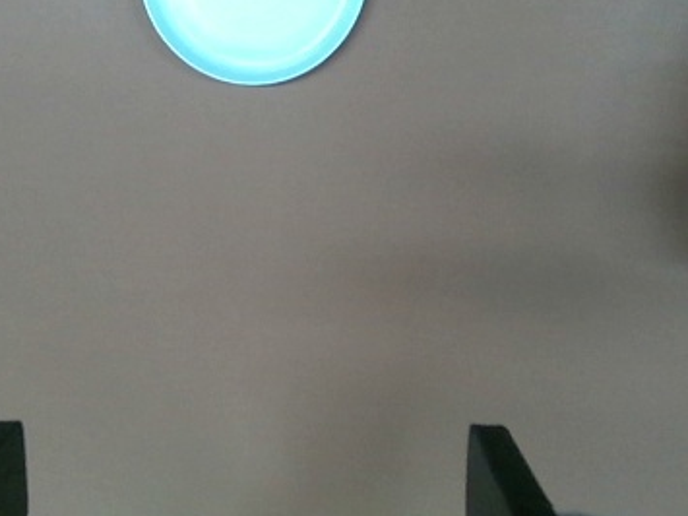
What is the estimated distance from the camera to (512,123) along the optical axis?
2.084 feet

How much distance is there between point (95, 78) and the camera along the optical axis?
61.6cm

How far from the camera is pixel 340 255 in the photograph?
2.185 ft

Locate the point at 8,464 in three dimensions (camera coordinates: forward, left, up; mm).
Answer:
(144, 65, -40)

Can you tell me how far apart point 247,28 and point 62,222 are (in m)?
0.238

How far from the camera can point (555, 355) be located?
0.698m

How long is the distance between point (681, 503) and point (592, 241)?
27.2 centimetres

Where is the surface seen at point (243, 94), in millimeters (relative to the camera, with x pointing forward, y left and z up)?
(623, 86, 139)

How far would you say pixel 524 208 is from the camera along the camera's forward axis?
65.7cm

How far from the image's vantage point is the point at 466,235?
2.177 feet

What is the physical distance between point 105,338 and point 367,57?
346 mm

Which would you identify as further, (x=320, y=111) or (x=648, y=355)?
(x=648, y=355)

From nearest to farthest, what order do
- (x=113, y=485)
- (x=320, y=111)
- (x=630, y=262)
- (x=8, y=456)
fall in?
(x=8, y=456) → (x=320, y=111) → (x=630, y=262) → (x=113, y=485)

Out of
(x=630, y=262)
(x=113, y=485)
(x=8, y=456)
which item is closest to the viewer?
(x=8, y=456)

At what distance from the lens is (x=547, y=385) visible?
2.316 feet

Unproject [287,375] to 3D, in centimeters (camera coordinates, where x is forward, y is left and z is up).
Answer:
(69.9, 5.3, -10.6)

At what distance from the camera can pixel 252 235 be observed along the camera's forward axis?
66.0 cm

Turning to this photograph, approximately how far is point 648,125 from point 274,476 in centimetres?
46.0

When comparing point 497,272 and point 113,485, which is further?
point 113,485

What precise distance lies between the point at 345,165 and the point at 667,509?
0.444m

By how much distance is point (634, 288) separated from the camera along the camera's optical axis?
68.0cm

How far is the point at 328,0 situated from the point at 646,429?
0.480m

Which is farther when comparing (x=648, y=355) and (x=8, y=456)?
(x=648, y=355)
